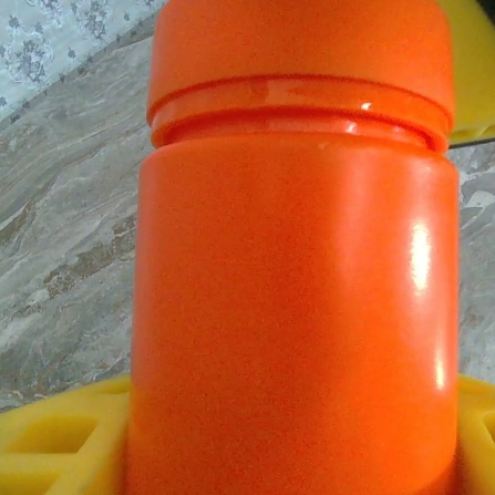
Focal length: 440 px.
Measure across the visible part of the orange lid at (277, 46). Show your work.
Real size: about 4.4 cm
Endpoints: (154, 43), (450, 52)
Size in pixels = sqrt((450 - 154)^2 + (52 - 43)^2) = 296 px
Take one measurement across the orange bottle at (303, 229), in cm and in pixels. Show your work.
Real size: about 4.6 cm
Endpoints: (138, 228), (456, 231)
Size in pixels = sqrt((456 - 138)^2 + (231 - 228)^2) = 318 px
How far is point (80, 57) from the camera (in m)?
0.570
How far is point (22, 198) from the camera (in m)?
0.413
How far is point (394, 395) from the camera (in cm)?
5.4
